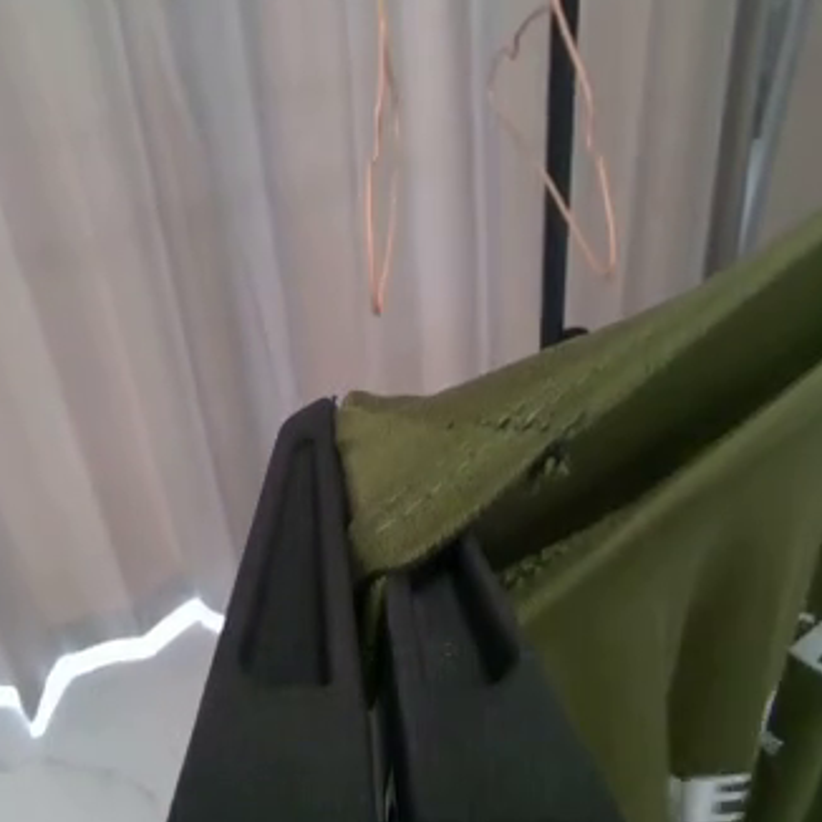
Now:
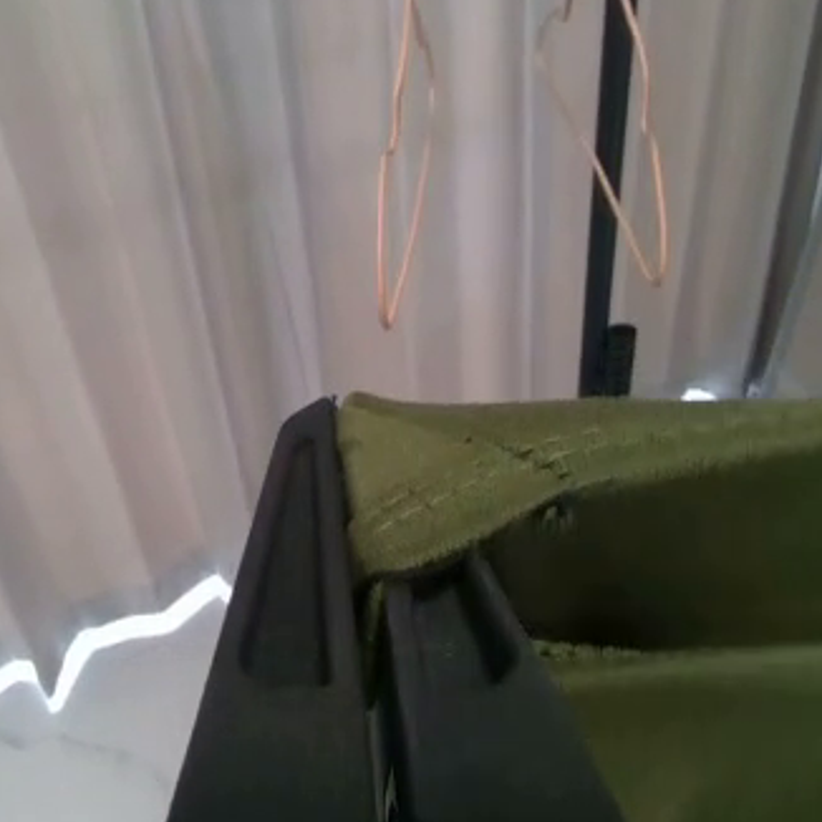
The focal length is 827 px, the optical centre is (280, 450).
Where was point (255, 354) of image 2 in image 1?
[230, 377]
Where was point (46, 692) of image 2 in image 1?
[28, 716]
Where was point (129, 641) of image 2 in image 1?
[110, 666]
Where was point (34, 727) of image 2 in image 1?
[16, 751]
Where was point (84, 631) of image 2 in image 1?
[64, 656]
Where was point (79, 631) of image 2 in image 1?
[59, 656]
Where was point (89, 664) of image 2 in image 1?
[69, 690]
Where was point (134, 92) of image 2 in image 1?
[114, 128]
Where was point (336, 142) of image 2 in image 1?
[302, 175]
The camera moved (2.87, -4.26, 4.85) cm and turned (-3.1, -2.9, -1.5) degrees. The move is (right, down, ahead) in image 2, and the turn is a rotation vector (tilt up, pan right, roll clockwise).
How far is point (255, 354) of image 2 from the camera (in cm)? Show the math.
In image 1: (230, 377)
Lens distortion: small
Without the rotation = (230, 377) rotated by (3.1, 2.9, 1.5) degrees = (274, 331)
Parallax in y = 331 - 354 = -23 px
Pixels from centre = 331 - 450 = -119 px
Depth = (focal length * move down - pixels from centre * move ahead) / parallax = (827 * (-4.26) - (-119) * 4.85) / (-23) = (-3523.02 - (-577.15)) / (-23) = -2945.87 / (-23) = 128.1 cm
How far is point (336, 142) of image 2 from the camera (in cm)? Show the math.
In image 1: (302, 175)
Lens distortion: small
Without the rotation = (302, 175) rotated by (3.1, 2.9, 1.5) degrees = (353, 125)
Parallax in x = 353 - 336 = 17 px
Pixels from centre = 353 - 280 = 73 px
Depth = (focal length * move right - pixels from centre * move ahead) / parallax = (827 * 2.87 - 73 * 4.85) / 17 = (2373.49 - 354.05) / 17 = 2019.44 / 17 = 118.8 cm
